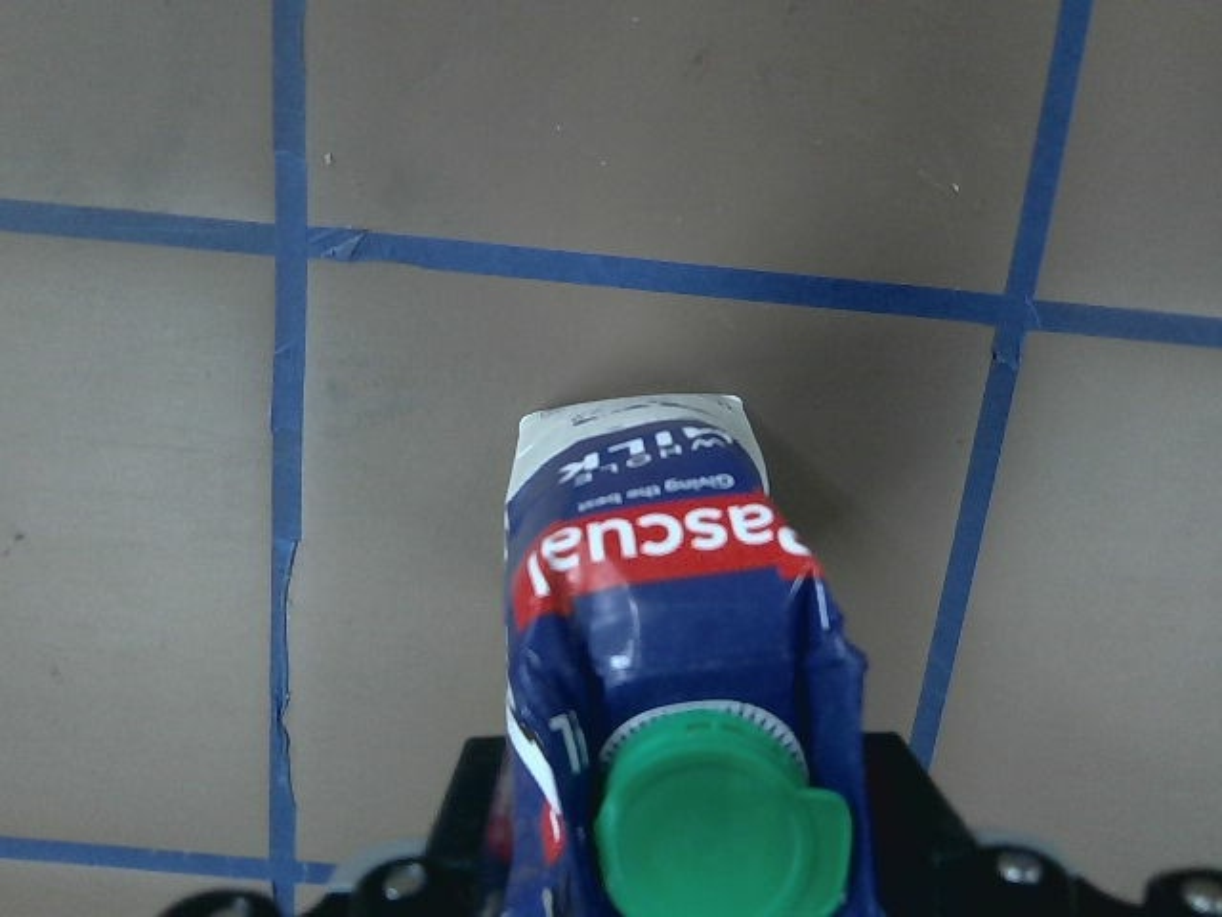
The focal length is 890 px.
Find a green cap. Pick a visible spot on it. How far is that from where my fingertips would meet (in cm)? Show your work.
Where the fingertips would meet: at (680, 780), depth ≈ 16.0 cm
Green cap: at (711, 830), depth ≈ 11.9 cm
Ahead = object depth - fingertip depth = 11.9 - 16.0 = -4.1 cm
Right of the fingertips ≈ 0.1 cm
Down from the fingertips ≈ -0.8 cm
Distance = √(ahead² + right² + down²) = √((-4.1)² + 0.1² + (-0.8)²) = 4.2 cm
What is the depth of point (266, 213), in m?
0.277
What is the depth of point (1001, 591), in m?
0.313
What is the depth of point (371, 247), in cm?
28.0
